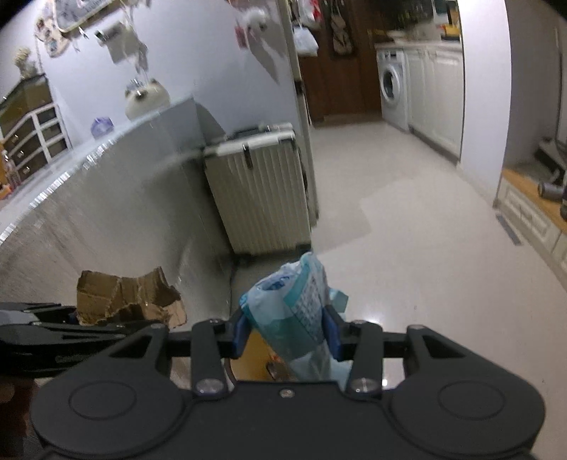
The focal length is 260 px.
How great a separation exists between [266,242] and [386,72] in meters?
2.311

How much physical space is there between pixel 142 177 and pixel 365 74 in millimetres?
2995

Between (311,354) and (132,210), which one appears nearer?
(311,354)

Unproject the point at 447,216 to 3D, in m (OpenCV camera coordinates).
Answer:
(0.838, -0.158, 1.215)

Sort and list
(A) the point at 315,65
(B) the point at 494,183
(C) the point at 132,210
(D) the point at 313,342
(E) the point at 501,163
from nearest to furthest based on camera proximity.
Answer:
1. (D) the point at 313,342
2. (C) the point at 132,210
3. (E) the point at 501,163
4. (B) the point at 494,183
5. (A) the point at 315,65

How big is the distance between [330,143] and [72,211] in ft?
7.433

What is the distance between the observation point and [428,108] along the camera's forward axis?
5.539 ft

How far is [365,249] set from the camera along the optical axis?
1.146m

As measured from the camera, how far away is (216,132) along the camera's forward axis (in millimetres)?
1013

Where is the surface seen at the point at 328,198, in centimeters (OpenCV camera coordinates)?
(23.1, -27.7, 152.7)

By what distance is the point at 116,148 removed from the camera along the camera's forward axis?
1.384ft

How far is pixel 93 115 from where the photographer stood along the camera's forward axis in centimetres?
87.8

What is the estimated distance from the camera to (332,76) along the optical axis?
2.563 meters

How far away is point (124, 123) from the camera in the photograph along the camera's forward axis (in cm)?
76.4

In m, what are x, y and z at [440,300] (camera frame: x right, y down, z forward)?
(0.566, 0.207, 0.858)

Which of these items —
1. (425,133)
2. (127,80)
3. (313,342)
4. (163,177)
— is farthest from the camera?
(425,133)

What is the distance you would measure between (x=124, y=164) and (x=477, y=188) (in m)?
1.777

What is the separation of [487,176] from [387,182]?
666 mm

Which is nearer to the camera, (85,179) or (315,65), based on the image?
(85,179)

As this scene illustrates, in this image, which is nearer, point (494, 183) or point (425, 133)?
point (494, 183)

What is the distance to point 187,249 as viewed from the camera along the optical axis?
72.5 cm

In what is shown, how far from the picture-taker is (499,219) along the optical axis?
3.635ft

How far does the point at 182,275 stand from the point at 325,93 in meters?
2.849
